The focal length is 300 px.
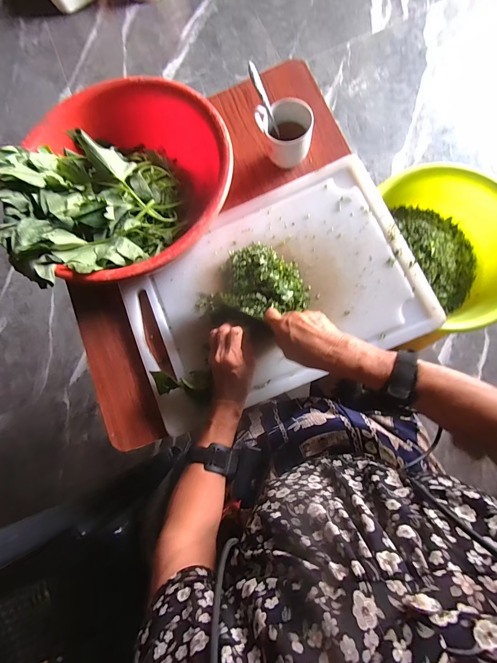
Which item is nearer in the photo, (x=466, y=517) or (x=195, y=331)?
(x=466, y=517)

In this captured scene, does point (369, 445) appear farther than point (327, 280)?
No

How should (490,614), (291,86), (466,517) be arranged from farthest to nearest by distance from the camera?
(291,86) > (466,517) > (490,614)

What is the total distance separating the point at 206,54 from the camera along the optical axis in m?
1.195

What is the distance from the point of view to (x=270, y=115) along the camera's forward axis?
506mm

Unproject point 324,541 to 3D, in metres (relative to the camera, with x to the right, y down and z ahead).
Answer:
(0.060, 0.166, 0.241)

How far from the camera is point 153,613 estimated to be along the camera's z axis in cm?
27.0

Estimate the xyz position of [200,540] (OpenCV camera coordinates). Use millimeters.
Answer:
(-56, 247, 359)

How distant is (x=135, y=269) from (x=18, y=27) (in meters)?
1.652

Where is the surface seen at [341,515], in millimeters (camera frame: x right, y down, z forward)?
(78, 155, 256)

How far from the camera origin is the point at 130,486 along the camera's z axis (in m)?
0.865

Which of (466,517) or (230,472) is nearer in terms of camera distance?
(466,517)

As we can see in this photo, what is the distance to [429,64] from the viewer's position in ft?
3.838

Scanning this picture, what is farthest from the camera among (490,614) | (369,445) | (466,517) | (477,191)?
(477,191)

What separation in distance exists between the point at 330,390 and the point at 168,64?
141.2cm

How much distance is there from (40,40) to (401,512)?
6.414ft

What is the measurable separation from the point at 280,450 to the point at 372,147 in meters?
1.161

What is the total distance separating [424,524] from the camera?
23.3cm

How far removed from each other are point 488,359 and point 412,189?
0.642 m

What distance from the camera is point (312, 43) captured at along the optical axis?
1.198 meters

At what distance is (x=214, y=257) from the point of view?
54.2 cm

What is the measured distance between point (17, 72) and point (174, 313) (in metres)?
1.472

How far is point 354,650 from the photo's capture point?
6.58 inches
